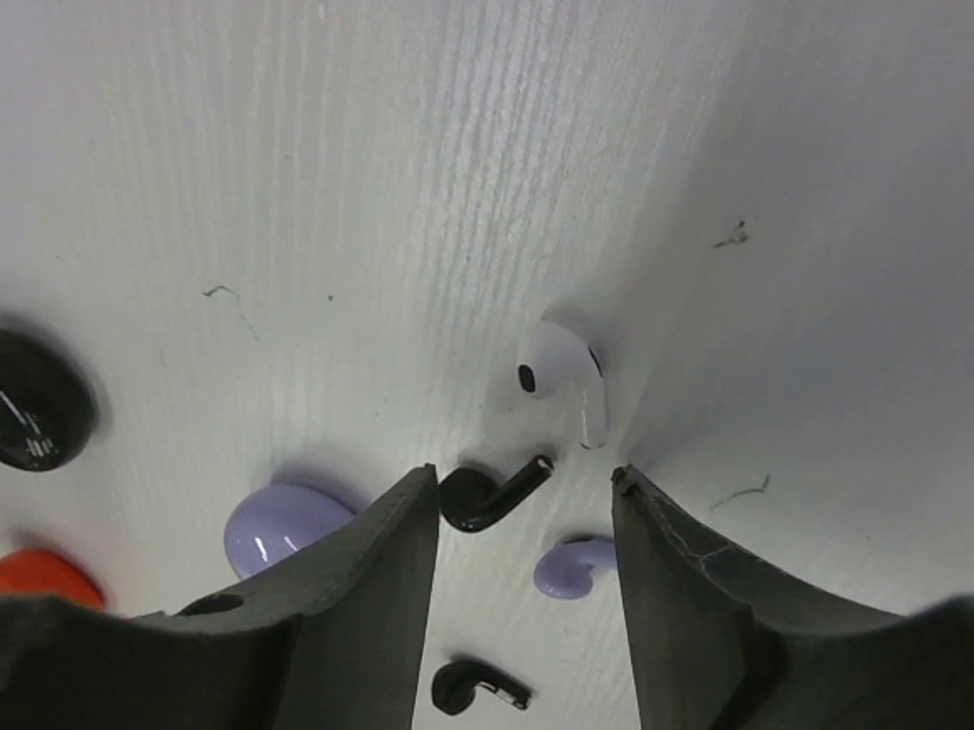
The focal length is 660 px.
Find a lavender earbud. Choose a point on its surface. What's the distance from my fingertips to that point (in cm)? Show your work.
Where the fingertips would meet: pixel (525, 480), depth: about 14.9 cm
Lavender earbud: pixel (564, 571), depth: about 16.7 cm
Ahead = object depth - fingertip depth = 16.7 - 14.9 = 1.8 cm
Right of the fingertips: about 1.0 cm
Down from the fingertips: about 2.5 cm
Total distance = sqrt(ahead^2 + right^2 + down^2) = sqrt(1.8^2 + 1.0^2 + 2.5^2) = 3.2 cm
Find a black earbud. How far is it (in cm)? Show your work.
Location: (460, 677)
Opposite edges: (431, 689), (518, 682)
Apparent size = sqrt((518 - 431)^2 + (689 - 682)^2) = 87 px
Actual size: about 2.9 cm
Depth = focal length * actual size / apparent size = 660 * 2.9 / 87 = 22.0 cm
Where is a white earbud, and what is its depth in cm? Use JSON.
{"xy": [554, 357], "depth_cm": 14.1}
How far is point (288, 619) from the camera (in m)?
0.065
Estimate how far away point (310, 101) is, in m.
0.127
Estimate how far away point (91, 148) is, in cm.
15.2
